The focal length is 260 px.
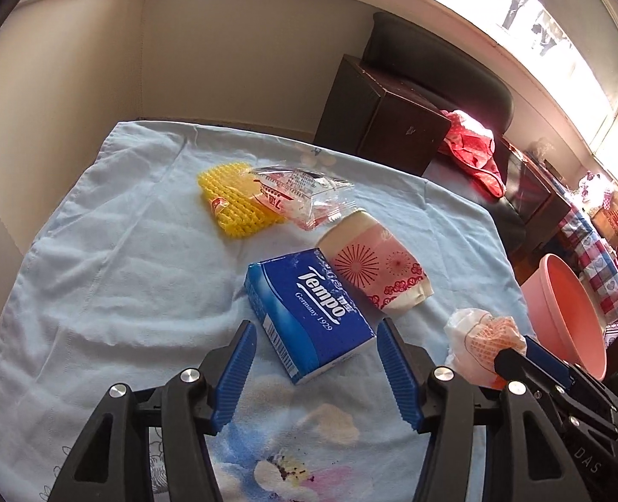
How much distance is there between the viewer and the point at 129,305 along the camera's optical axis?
0.459 ft

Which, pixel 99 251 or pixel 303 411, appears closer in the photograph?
pixel 303 411

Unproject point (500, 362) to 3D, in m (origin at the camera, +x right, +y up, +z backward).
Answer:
(0.119, -0.069, -0.120)

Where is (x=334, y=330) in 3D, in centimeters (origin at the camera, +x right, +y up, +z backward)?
(1.4, -4.5, -14.2)

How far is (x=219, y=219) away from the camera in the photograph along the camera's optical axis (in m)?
0.193

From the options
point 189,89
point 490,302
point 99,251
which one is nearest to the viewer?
point 99,251

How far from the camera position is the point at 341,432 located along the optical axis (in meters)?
0.126

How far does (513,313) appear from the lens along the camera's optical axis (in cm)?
22.6

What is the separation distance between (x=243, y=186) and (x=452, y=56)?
3.759ft

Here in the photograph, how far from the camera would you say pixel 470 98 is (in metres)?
0.852

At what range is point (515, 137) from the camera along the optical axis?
1.200m

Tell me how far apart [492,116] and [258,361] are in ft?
4.459

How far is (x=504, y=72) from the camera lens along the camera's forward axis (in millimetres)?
837

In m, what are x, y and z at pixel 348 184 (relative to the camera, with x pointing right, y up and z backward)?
(0.029, 0.049, -0.187)

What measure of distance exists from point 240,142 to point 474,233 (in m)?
0.312

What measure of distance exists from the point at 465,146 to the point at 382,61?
453mm

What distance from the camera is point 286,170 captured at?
181mm

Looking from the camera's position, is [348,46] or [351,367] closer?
[351,367]

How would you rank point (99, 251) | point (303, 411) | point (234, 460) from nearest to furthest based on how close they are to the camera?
1. point (234, 460)
2. point (303, 411)
3. point (99, 251)

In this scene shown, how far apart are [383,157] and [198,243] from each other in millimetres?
504

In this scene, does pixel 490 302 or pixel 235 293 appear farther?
pixel 490 302

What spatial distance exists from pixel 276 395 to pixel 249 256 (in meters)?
0.100

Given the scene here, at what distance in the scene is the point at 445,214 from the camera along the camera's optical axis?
0.306 metres
